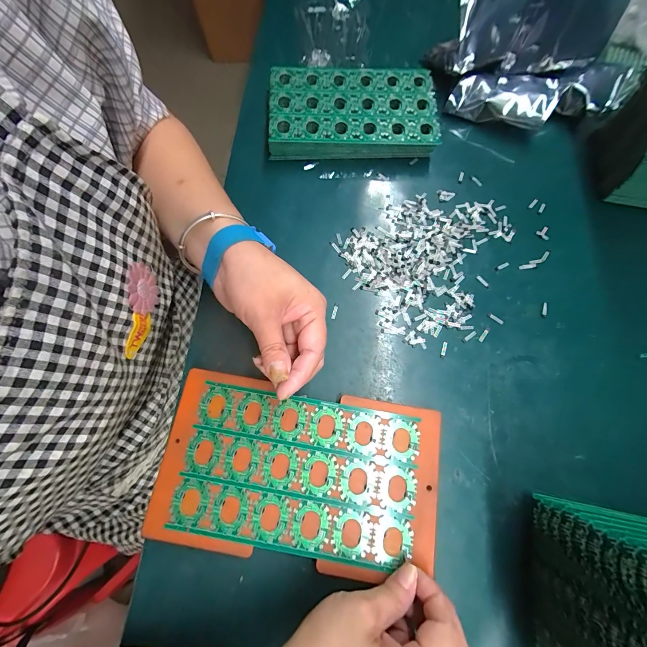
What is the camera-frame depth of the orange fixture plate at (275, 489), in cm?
25.7
